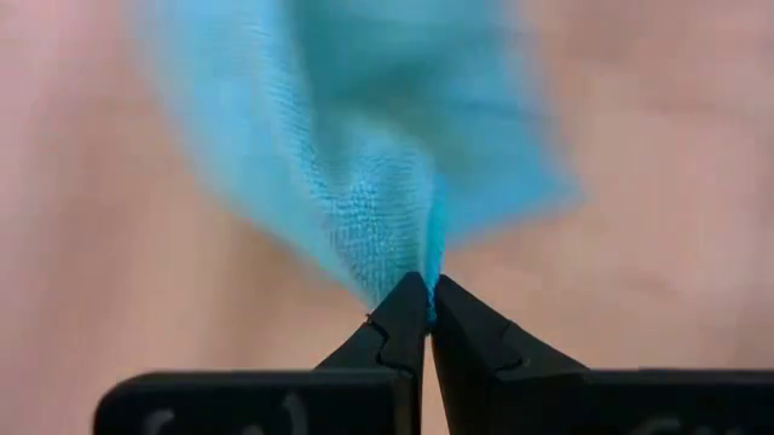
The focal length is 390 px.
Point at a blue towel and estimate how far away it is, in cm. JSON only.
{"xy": [356, 109], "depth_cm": 22.8}
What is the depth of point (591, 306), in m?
0.28
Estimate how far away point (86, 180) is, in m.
0.20
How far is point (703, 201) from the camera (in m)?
0.30
